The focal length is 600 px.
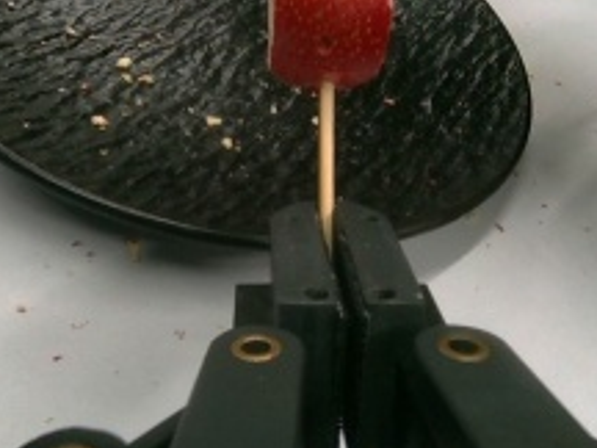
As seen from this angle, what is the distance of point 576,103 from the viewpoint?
260mm

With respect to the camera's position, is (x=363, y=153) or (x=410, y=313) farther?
(x=363, y=153)

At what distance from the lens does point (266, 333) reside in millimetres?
74

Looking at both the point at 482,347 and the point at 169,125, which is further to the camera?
the point at 169,125

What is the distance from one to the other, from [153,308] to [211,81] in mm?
80

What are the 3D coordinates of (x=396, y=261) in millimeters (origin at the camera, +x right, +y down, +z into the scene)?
(14, 5, 87)

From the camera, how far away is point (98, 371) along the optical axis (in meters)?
0.132

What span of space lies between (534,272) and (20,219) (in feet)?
0.493

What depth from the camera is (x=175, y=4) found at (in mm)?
210

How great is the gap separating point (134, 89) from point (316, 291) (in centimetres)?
11.7

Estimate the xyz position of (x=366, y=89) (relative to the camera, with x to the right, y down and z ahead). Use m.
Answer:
(0.023, -0.046, 0.208)

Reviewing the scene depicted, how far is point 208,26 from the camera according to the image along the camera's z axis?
0.208 metres

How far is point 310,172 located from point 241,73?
1.93 inches

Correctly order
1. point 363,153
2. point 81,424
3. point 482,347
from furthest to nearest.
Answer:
point 363,153
point 81,424
point 482,347

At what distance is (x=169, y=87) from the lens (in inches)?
7.13

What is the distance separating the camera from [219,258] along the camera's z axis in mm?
160

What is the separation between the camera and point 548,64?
0.274m

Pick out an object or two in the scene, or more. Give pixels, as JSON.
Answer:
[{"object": "thin wooden skewer", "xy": [327, 159]}]
